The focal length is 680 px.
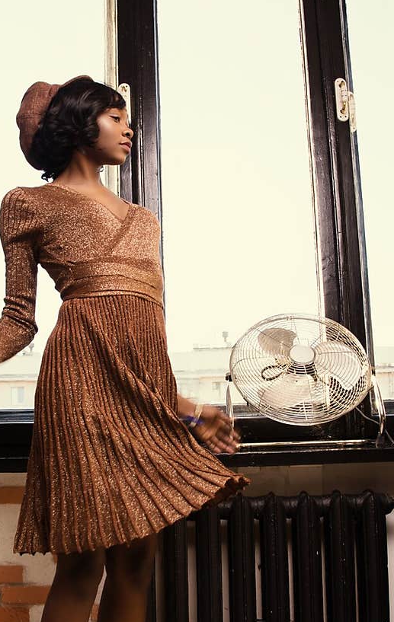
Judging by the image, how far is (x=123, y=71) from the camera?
239 cm

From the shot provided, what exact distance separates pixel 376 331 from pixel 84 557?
1304mm

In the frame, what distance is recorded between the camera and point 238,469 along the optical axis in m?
2.10

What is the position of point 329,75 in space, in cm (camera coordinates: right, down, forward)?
(45, -79, 242)

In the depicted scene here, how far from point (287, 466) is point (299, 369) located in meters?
0.40

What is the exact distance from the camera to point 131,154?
7.68 ft

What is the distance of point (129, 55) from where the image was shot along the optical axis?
94.3 inches

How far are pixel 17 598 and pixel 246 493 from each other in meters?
0.75

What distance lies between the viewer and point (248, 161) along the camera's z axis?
2.39 metres

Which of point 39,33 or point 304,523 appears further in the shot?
point 39,33

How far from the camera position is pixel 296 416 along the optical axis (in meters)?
1.81

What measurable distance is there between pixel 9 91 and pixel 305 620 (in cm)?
194

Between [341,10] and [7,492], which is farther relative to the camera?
[341,10]

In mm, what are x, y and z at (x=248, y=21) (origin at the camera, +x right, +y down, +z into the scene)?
(175, -1009, 2505)

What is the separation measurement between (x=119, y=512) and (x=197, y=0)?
75.4 inches

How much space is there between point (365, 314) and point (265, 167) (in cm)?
60

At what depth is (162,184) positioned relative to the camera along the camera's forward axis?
236 centimetres

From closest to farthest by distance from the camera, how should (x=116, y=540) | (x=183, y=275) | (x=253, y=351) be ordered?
(x=116, y=540)
(x=253, y=351)
(x=183, y=275)

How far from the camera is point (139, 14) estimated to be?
243cm

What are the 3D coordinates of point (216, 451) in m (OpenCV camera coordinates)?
(0.05, 0.35, 1.65)

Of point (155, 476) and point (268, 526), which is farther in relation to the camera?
point (268, 526)

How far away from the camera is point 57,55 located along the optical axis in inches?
94.8

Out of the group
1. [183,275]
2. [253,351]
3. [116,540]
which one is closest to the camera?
[116,540]
